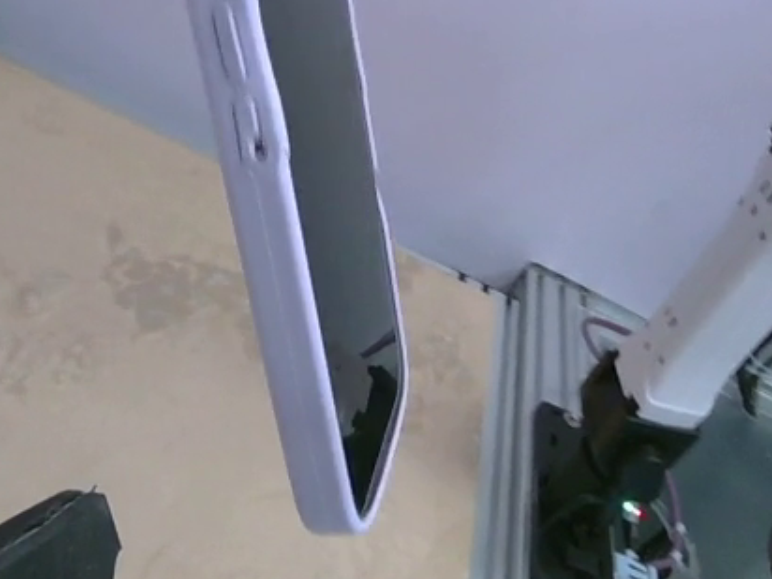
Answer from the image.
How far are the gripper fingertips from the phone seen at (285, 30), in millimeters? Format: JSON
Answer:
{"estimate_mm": 96}
